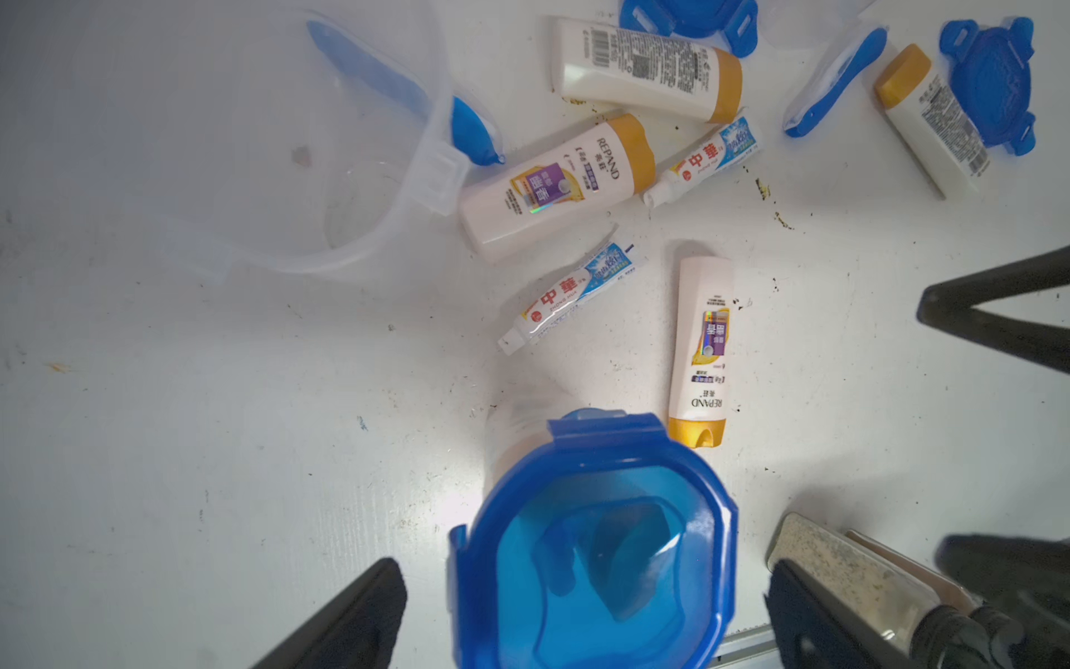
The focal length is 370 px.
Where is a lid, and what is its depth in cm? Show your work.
Pixel: (566, 519)
Edges: (450, 539), (735, 539)
Apparent span = 735 - 450 = 285 px
Real span ~ 8.7 cm
Depth = focal length * real span / apparent span = 370 * 8.7 / 285 = 11.3 cm
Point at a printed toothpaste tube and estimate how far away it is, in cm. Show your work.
Pixel: (611, 263)
Edges: (505, 352), (633, 244)
Apparent span = sqrt((633 - 505)**2 + (352 - 244)**2) = 167 px
Real span ~ 10.9 cm
Depth = focal length * real span / apparent span = 370 * 10.9 / 167 = 24.1 cm
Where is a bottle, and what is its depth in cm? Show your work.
Pixel: (681, 77)
Edges: (551, 55), (741, 88)
Apparent span = sqrt((741 - 551)**2 + (88 - 55)**2) = 193 px
Real span ~ 12.3 cm
Depth = focal length * real span / apparent span = 370 * 12.3 / 193 = 23.6 cm
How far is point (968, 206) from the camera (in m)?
0.33
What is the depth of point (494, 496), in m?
0.10
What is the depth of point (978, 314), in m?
0.14
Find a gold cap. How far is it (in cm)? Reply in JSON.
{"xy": [696, 433], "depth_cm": 25.9}
